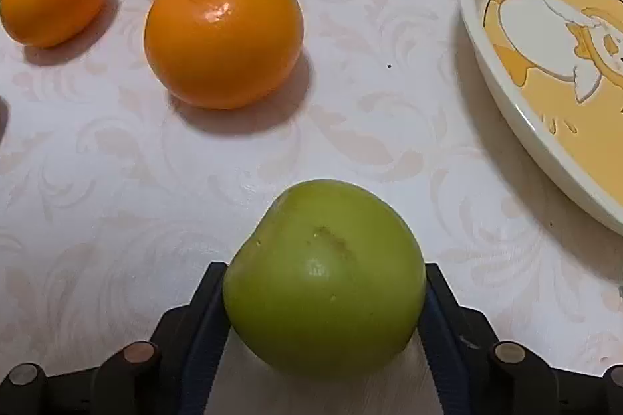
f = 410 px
**Question:** After spinning the image a half circle, would the plate at (606,76) lie left or right of centre?
**Answer:** left

**Question:** To avoid crossing, the arm entering from the image's left edge should take which object, the green apple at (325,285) or the small orange fruit at (221,36)?
**Answer:** the small orange fruit

**Question:** Suppose the frame were flipped horizontally; would the green apple then be rightward of the small orange fruit at (221,36)?
**Answer:** no

